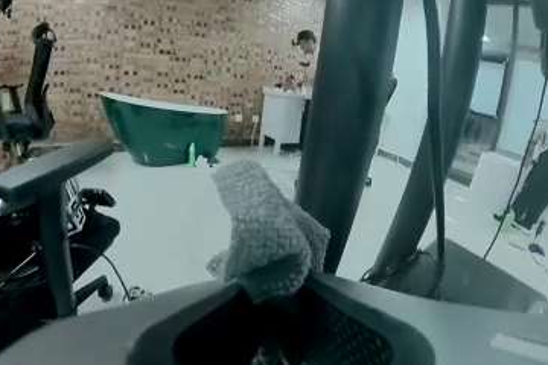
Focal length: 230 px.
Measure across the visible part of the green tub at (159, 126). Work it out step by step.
Real size ≈ 113.9 cm
Edges: (111, 126), (223, 143)
Apparent size = √((223 − 111)² + (143 − 126)²) = 113 px
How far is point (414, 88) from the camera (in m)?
2.890
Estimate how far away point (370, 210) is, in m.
1.857
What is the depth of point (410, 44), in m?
2.808
